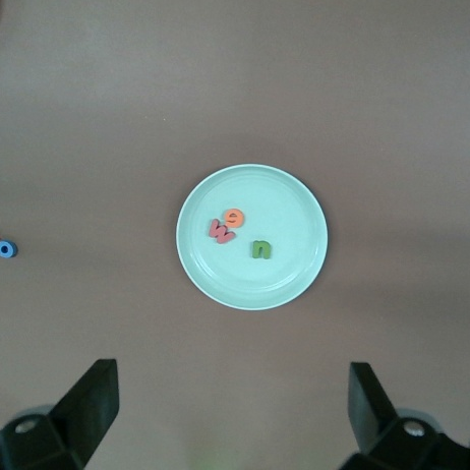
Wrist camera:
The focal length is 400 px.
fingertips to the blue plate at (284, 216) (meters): 0.372
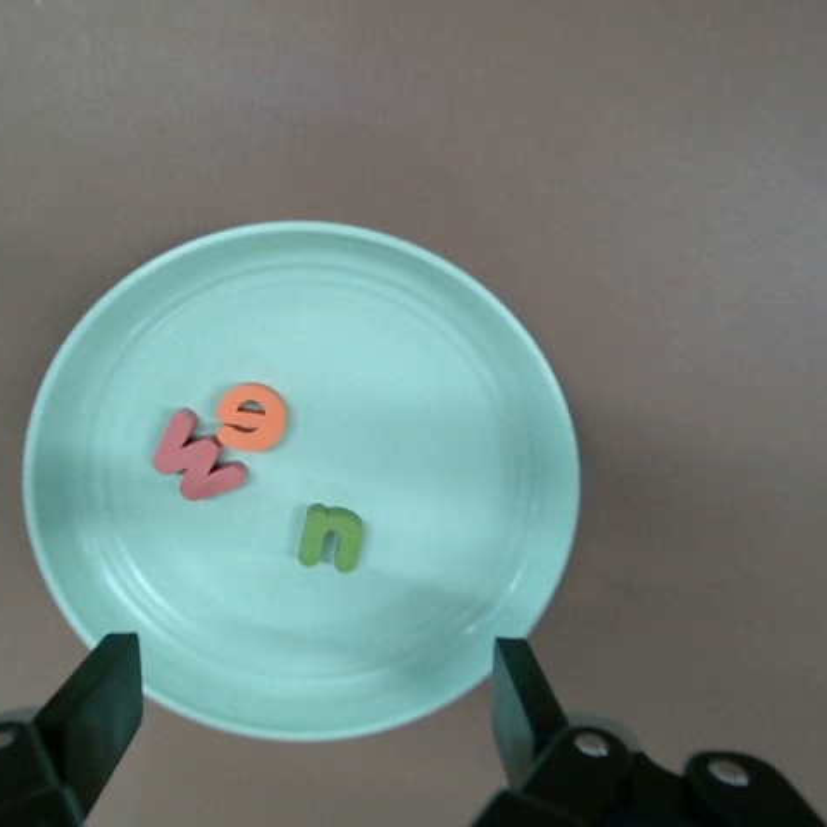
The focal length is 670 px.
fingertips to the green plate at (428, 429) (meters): 0.110
